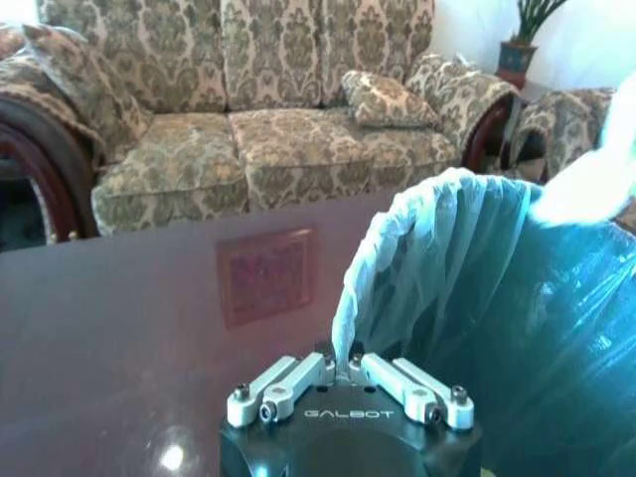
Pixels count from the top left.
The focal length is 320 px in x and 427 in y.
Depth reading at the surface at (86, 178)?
112 centimeters.
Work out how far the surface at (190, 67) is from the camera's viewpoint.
156 centimeters.
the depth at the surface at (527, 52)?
235 centimeters.
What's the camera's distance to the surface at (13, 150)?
101 centimeters.
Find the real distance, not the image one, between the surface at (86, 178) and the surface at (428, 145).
144 centimeters.
